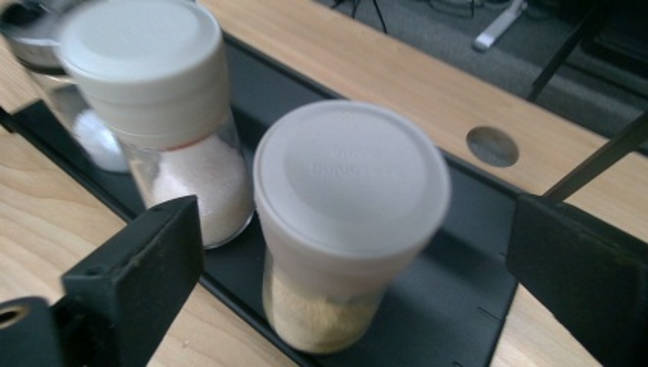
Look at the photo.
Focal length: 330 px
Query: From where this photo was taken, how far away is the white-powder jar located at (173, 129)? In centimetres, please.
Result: About 12cm.
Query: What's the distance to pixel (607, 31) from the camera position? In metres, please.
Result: Close to 0.95m.
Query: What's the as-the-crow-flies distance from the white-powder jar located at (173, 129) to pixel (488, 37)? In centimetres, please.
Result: They're about 192cm apart.
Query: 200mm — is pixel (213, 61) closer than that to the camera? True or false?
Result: True.
